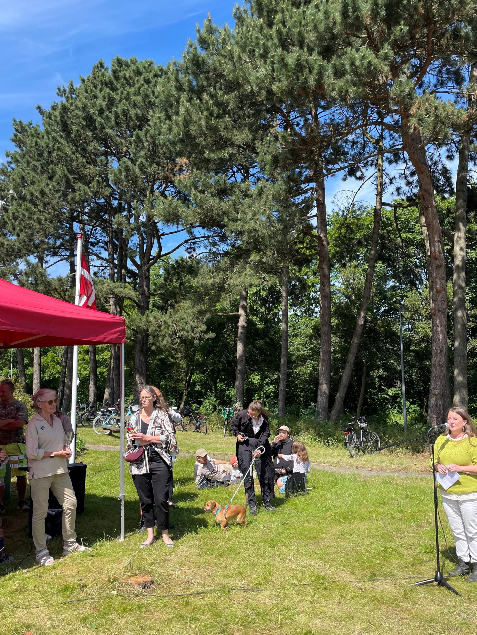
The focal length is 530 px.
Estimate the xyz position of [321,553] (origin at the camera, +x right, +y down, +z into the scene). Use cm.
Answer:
(82, 234, 520)

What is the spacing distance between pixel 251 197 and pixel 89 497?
8851 mm

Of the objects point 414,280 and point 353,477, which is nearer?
point 353,477

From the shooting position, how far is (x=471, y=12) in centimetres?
969

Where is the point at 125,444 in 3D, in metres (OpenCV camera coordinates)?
(-1.45, 1.64, 6.87)

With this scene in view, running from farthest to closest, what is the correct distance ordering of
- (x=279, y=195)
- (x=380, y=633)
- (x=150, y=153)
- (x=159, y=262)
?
(x=159, y=262), (x=150, y=153), (x=279, y=195), (x=380, y=633)

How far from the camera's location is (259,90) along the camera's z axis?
1142 cm

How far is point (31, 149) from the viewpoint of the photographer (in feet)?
77.2

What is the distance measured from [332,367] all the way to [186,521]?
20.4 meters

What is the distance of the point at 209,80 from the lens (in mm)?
16029

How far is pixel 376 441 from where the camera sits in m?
13.6

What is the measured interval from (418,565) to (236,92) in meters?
13.0

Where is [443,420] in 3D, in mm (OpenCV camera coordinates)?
(5159, 2589, 13227)

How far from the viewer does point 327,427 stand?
626 inches

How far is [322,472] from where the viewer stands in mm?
10029

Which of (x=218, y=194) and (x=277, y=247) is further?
(x=218, y=194)

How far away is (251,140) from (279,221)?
2.90 meters

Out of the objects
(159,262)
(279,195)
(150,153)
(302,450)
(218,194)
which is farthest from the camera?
(159,262)

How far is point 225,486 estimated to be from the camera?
27.4ft

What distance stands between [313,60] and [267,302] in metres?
18.9

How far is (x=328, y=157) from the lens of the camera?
12.9 metres

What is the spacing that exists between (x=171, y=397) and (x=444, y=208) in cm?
1977

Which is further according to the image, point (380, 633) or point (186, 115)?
point (186, 115)
